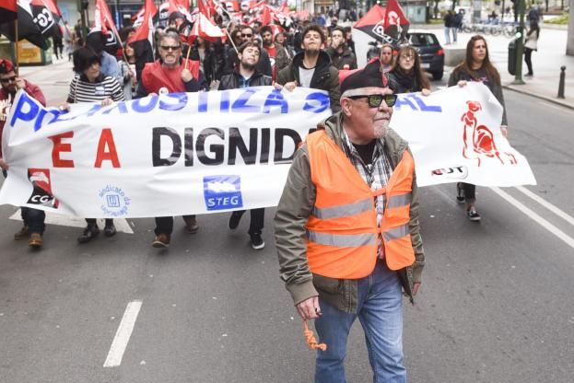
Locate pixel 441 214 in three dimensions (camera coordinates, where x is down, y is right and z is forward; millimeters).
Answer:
(263, 1810, 8273)

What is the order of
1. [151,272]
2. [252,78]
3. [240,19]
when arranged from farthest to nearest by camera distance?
[240,19] > [252,78] > [151,272]

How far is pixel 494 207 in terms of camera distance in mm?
8526

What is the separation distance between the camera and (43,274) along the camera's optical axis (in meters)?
6.66

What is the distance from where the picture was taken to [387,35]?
1295 centimetres

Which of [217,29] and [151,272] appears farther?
[217,29]

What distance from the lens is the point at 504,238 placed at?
7.36 meters

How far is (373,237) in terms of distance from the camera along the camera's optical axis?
11.3 ft

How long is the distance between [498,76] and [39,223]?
211 inches

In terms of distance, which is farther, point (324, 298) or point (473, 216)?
point (473, 216)

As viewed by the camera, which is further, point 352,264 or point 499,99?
point 499,99

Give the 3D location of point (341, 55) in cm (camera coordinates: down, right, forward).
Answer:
(-219, 88, 1136)

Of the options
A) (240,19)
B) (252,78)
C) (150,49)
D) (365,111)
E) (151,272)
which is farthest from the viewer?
(240,19)

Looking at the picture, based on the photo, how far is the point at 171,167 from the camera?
23.4ft

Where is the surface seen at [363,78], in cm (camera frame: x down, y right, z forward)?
(-55, 37, 343)

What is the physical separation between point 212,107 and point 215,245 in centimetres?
142

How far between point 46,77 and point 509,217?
22.2m

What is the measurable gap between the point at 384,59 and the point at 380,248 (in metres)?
5.52

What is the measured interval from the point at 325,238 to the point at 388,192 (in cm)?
38

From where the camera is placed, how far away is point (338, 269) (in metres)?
3.45

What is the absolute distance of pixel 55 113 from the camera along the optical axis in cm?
720

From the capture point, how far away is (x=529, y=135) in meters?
13.3

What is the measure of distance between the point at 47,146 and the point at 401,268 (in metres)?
4.76
